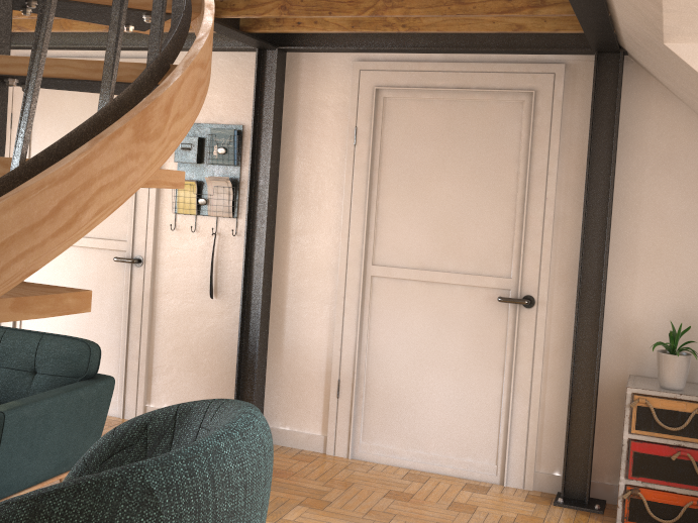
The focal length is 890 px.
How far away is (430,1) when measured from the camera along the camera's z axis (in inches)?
160

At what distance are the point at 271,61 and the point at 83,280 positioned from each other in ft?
6.32

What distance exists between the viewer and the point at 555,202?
4.79 metres

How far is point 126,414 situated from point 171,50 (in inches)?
166

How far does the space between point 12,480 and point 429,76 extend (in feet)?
9.69

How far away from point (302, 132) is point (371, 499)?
2121 millimetres

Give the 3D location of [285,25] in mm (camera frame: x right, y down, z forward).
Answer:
(-340, -1258, 4722)

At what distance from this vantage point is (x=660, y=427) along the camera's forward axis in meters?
4.33

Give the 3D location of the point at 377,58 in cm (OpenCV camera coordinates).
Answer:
(16, -117, 510)

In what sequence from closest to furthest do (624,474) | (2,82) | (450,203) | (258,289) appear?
(2,82) → (624,474) → (450,203) → (258,289)

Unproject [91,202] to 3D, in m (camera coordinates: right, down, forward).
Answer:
(-0.45, -0.10, 1.55)

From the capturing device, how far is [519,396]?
4899mm

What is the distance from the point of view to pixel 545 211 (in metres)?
4.80

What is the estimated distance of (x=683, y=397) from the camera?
4.28 meters

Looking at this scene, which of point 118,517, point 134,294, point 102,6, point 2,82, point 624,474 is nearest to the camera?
point 118,517

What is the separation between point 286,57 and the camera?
528 centimetres

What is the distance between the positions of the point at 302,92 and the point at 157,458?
11.7 feet

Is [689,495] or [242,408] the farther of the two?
[689,495]

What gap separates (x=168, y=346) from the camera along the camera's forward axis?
566 centimetres

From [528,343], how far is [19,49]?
3.84 m

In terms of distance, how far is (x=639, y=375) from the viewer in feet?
15.5

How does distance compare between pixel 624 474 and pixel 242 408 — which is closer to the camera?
pixel 242 408

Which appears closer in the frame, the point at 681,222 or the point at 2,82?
the point at 2,82
